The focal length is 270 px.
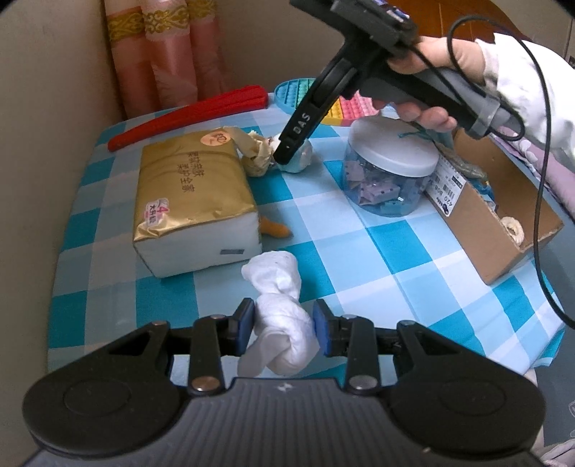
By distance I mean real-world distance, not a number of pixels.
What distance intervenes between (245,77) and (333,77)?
1050 millimetres

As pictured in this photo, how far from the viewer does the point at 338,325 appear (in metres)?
0.105

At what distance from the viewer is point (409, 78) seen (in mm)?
165

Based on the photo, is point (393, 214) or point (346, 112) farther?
point (346, 112)

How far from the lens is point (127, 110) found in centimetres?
49.6

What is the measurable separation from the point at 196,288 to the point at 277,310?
0.104 m

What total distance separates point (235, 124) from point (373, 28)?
11.70 inches

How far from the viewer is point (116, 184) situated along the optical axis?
29.2 cm

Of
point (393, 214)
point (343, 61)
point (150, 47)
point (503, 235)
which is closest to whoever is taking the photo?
point (343, 61)

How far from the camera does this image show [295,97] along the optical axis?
430 mm

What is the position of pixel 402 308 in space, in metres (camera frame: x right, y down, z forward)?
(0.100, 0.057, 0.209)

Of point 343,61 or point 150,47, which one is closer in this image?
point 343,61

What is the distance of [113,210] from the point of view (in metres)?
0.265

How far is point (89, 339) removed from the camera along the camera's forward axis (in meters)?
0.175

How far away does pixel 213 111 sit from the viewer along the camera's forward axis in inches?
15.18

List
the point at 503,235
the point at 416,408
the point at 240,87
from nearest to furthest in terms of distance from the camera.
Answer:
the point at 416,408
the point at 503,235
the point at 240,87

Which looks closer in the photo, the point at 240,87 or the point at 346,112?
the point at 346,112

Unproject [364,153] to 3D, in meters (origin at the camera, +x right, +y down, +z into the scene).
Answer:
(0.074, -0.083, 0.235)

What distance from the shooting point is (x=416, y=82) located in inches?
6.53

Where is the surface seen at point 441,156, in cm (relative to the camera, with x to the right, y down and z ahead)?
(17.4, -9.5, 25.0)

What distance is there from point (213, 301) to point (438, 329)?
193mm

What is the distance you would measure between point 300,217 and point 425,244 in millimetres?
135

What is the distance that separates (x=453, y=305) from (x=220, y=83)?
2.295 feet
